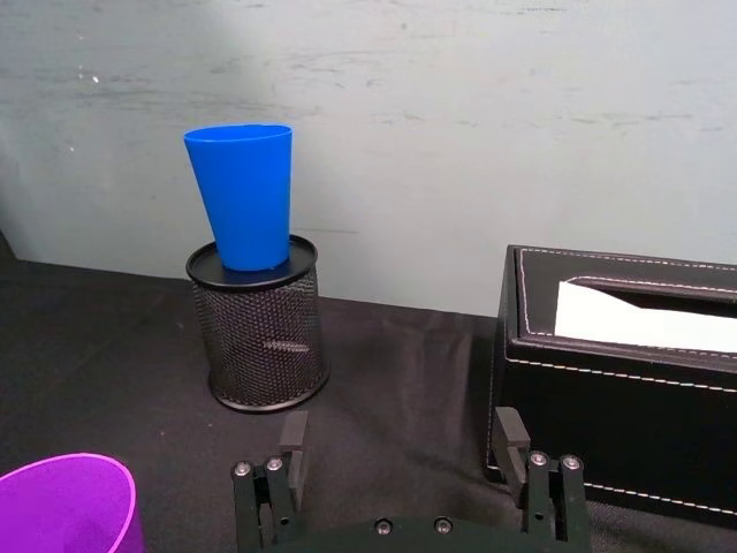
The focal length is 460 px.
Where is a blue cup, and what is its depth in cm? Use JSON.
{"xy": [242, 161], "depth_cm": 24.6}
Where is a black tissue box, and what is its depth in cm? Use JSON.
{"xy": [646, 414], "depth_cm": 20.9}
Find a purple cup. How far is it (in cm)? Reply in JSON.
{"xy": [65, 504], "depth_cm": 17.2}
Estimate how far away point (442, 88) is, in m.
0.619
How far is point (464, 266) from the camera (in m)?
0.731
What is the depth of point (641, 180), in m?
0.613
